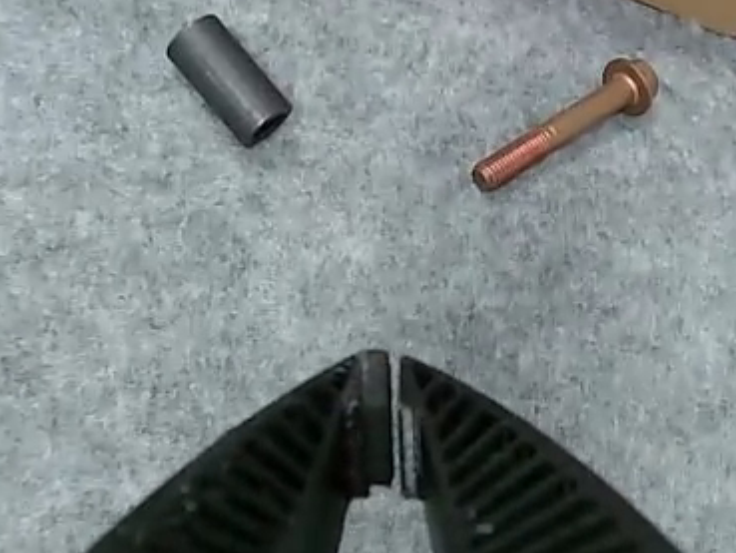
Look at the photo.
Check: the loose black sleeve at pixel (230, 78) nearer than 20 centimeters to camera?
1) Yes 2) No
2) No
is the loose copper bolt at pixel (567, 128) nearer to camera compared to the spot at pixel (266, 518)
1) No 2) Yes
1) No
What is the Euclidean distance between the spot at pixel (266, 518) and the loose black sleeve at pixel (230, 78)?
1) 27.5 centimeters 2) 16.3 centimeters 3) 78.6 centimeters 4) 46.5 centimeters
2) 16.3 centimeters
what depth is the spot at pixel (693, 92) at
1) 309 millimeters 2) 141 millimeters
1) 309 millimeters
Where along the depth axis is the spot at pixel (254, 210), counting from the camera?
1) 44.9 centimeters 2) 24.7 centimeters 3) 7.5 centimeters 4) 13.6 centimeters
2) 24.7 centimeters
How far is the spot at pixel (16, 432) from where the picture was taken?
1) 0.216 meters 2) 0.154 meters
1) 0.216 meters
